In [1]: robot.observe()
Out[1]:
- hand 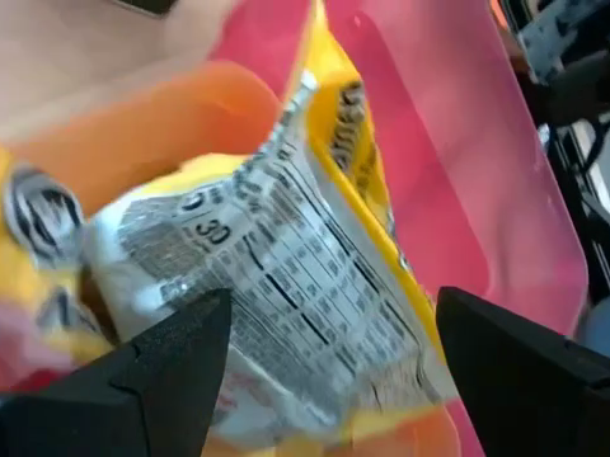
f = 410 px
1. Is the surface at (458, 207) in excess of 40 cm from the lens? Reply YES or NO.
NO
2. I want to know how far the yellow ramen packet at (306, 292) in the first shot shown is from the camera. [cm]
11.1
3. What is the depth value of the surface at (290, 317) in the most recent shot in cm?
11.2
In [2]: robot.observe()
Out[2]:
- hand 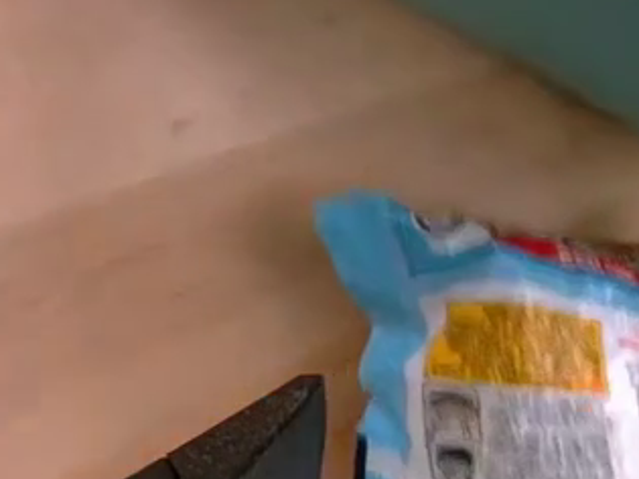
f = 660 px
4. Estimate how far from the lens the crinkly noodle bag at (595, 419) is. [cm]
11.1
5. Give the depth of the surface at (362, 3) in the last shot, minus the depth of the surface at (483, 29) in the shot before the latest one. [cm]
-13.0
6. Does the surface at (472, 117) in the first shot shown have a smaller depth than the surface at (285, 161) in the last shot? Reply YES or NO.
NO
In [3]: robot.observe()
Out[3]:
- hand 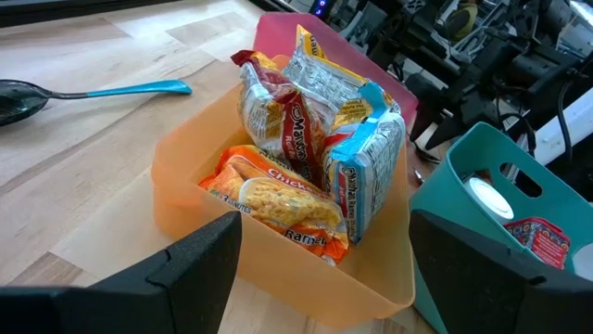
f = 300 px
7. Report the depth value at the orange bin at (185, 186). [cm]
17.2
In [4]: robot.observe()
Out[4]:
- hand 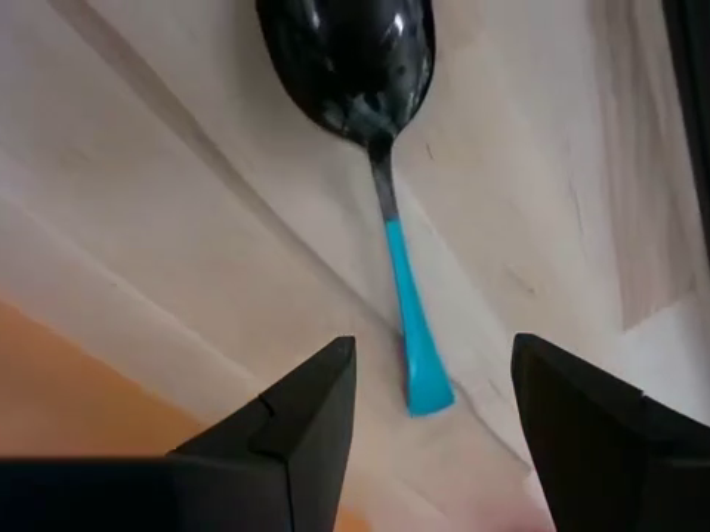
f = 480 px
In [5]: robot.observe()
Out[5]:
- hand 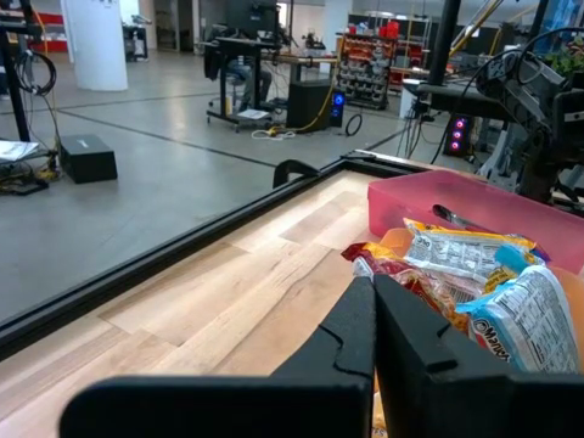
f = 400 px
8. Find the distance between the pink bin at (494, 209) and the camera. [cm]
53.3
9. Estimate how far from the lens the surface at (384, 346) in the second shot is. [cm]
11.8
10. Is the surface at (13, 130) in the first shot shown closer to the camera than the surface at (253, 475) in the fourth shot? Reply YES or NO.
NO
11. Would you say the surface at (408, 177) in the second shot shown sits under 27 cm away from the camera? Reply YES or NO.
YES
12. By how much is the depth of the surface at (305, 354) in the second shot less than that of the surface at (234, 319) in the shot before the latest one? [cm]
3.5
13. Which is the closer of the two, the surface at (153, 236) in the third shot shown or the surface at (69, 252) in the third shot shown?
surface at (69, 252) in the third shot shown
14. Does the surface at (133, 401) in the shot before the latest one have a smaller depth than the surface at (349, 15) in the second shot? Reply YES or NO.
NO
